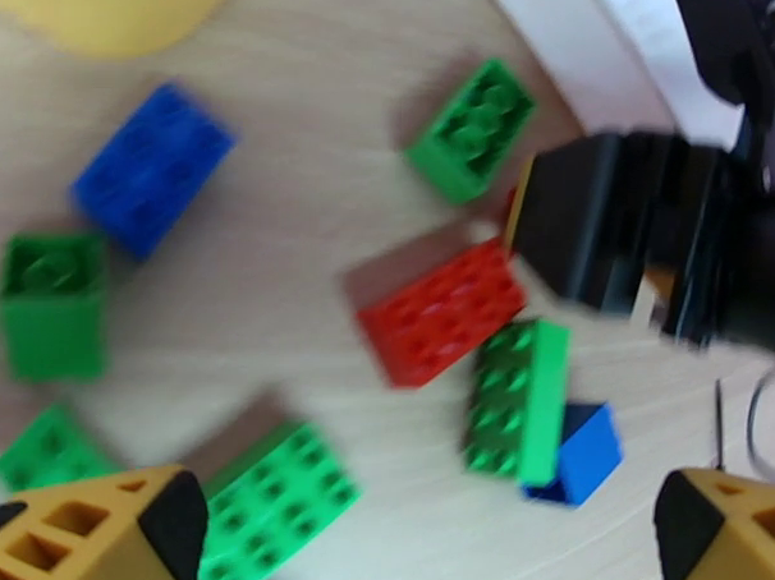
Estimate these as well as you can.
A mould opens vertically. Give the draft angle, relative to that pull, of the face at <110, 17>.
10°
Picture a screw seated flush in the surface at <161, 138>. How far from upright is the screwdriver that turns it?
6°
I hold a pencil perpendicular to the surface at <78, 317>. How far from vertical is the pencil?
41°
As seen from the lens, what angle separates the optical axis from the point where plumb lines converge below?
32°
